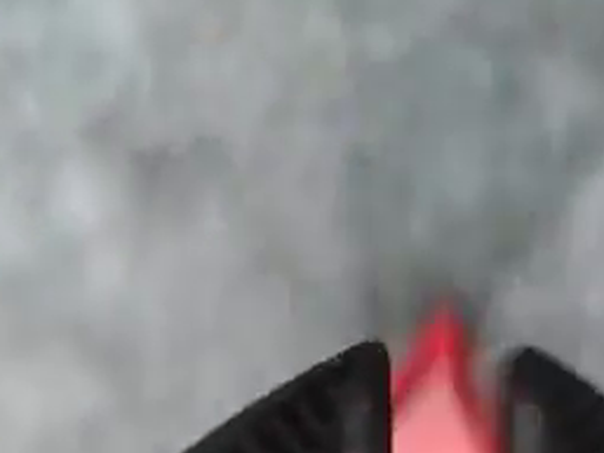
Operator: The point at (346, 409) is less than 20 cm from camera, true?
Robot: yes
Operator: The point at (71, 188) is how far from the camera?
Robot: 12.7 cm
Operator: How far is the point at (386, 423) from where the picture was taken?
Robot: 11.6 cm
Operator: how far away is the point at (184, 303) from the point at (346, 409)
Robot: 3.0 cm
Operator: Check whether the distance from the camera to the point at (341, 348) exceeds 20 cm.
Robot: no
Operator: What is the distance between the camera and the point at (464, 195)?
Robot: 11.7 cm
